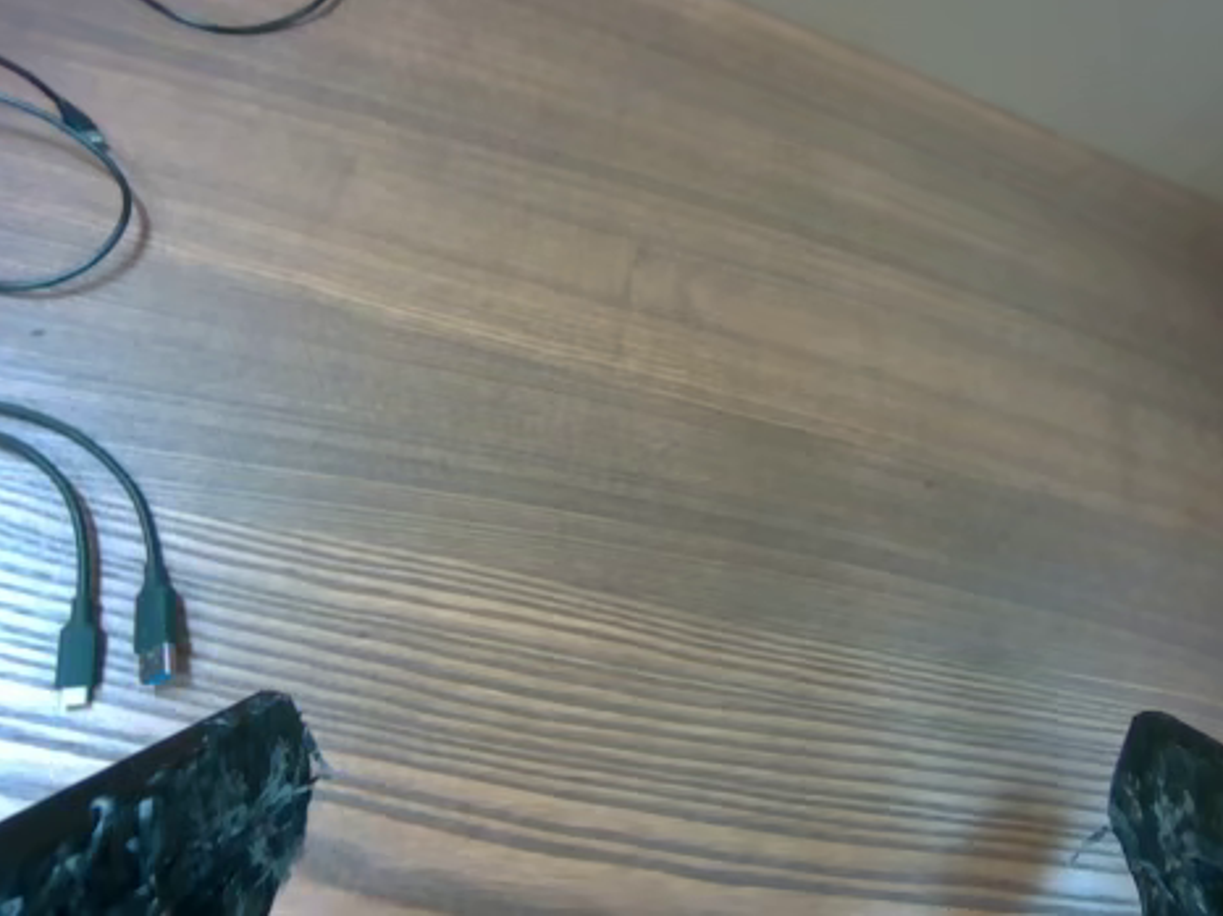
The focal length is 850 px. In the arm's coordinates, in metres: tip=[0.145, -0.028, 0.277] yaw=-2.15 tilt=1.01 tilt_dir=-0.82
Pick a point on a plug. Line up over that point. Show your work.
Plug: at (158, 636)
Where the gripper would land: (453, 867)
Error right in the picture ≈ -0.124 m
Error up in the picture ≈ 0.077 m
Picture right, in the arm's axes = (cos(yaw), sin(yaw)) = (cos(-2.15), sin(-2.15)) = (-0.547, -0.837)
Picture up, in the arm's axes = (-sin(yaw), cos(yaw)) = (0.837, -0.547)
Move = error right × picture right + error up × picture up = -0.124 × (-0.547, -0.837) + 0.077 × (0.837, -0.547) = (0.132, 0.062) m
Goal = tip + move = (0.145, -0.028) + (0.132, 0.062) = (0.277, 0.034) m
Length of the move = √(0.132² + 0.062²) = 0.146 m
Already lined up (within 0.02 m)? 0.146 ≥ 0.02, so no
